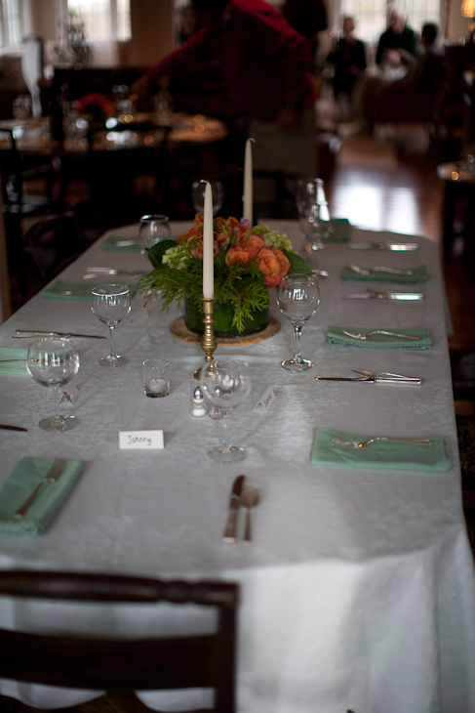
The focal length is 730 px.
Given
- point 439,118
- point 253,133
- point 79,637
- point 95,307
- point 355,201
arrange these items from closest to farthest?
point 79,637 < point 95,307 < point 253,133 < point 355,201 < point 439,118

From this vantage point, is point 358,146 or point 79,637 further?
point 358,146

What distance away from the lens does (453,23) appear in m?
13.0

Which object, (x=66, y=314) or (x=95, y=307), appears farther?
(x=66, y=314)

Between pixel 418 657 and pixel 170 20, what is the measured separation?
35.3 ft

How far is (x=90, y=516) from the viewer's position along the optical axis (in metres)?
1.12

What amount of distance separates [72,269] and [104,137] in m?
2.64

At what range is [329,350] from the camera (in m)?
1.78

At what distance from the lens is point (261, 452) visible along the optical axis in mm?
1302

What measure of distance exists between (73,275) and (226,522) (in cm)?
143

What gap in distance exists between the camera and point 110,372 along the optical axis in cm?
165

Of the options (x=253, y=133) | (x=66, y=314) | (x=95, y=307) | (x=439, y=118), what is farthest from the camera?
(x=439, y=118)

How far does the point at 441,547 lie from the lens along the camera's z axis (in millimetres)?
1077

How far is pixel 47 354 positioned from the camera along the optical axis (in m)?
1.34

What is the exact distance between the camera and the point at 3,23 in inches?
439

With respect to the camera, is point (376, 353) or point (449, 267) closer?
point (376, 353)

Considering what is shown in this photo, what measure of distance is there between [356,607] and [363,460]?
11.1 inches

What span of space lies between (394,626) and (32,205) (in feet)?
12.9

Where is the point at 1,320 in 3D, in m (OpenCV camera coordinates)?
(-1.03, -0.16, 3.18)

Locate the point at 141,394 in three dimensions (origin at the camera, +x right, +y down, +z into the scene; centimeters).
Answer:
(-20, 8, 154)

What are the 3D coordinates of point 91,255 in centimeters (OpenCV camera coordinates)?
(-52, -36, 257)

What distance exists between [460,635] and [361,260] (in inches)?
62.2

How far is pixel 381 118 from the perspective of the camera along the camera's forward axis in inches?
432
